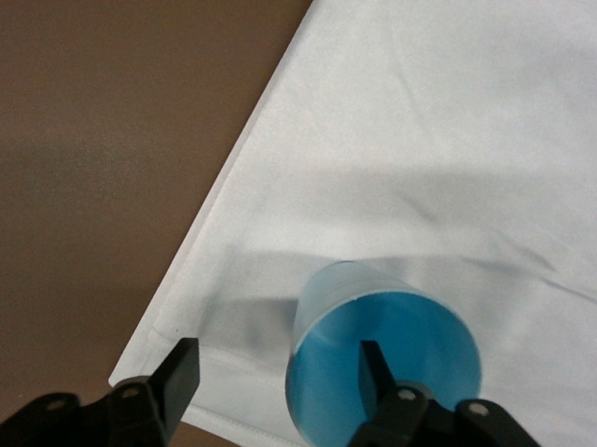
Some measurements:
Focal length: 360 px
How far off is the cup near column 409, row 359 from whoever took this picture? Roughly is fine.
Answer: The camera is 0.18 m from the cup near column 409, row 359.
How much lateral travel brings the tool tip in line with the cup near column 409, row 359? Roughly is fine.
Answer: Approximately 0.06 m to the right.
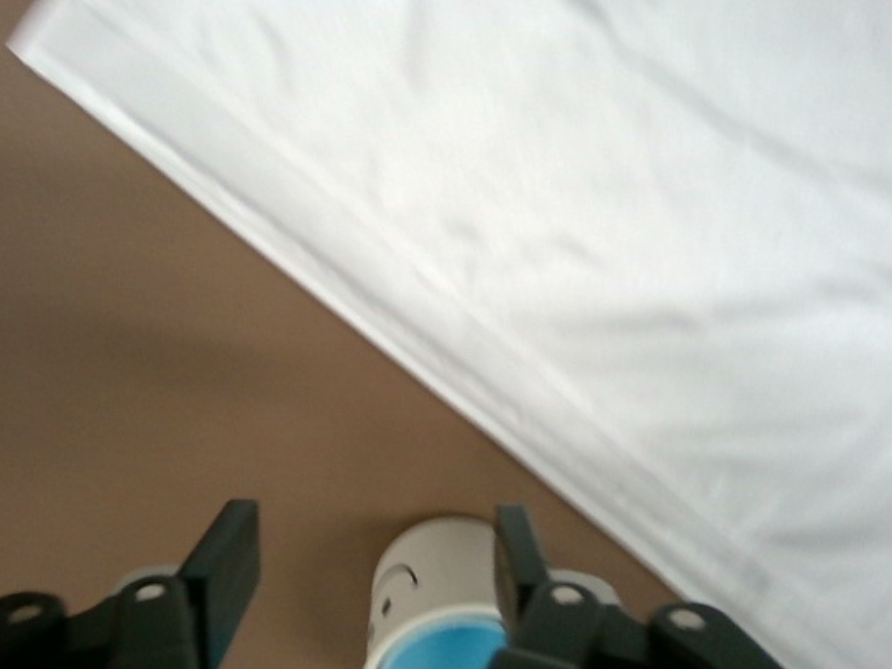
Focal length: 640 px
How far off is the mug near column 421, row 590 from whoever took this picture? Roughly is fine.
Answer: The camera is 0.27 m from the mug near column 421, row 590.
How much lateral travel brings the tool tip in line with the blue cup near column 446, row 668? Roughly is fine.
Answer: Approximately 0.02 m to the right.
